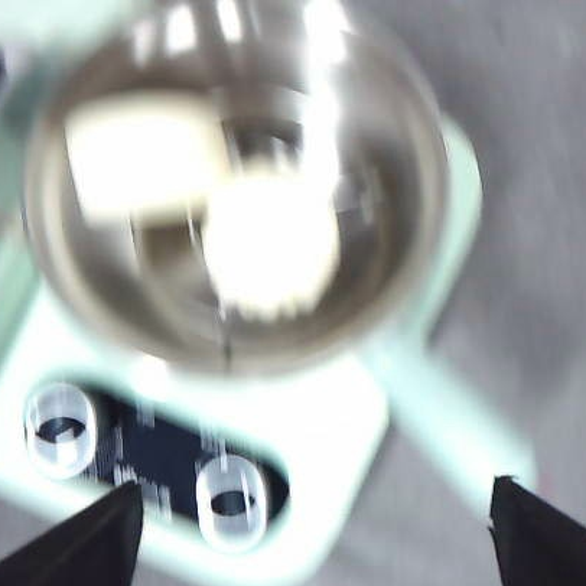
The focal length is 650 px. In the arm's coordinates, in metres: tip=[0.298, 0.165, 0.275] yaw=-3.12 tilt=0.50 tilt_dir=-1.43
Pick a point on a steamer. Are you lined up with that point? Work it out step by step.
Steamer: pixel (422, 159)
Where the gripper would land: (340, 454)
Offset right in the image ~ 0.030 m
Offset up in the image ~ 0.111 m
Image right, in the arm's axes = (cos(yaw), sin(yaw)) = (cos(-3.12), sin(-3.12)) = (-1.000, -0.022)
Image up, in the arm's axes = (-sin(yaw), cos(yaw)) = (0.022, -1.000)
Move = offset right * image right + offset up * image up = 0.030 * (-1.000, -0.022) + 0.111 * (0.022, -1.000) = (-0.028, -0.112) m
New position = tip + move = (0.298, 0.165) + (-0.028, -0.112) = (0.270, 0.053) m
Length of the move = sqrt((-0.028)**2 + (-0.112)**2) = 0.115 m
Lined up (within 0.02 m)? 0.115 >= 0.02, so no
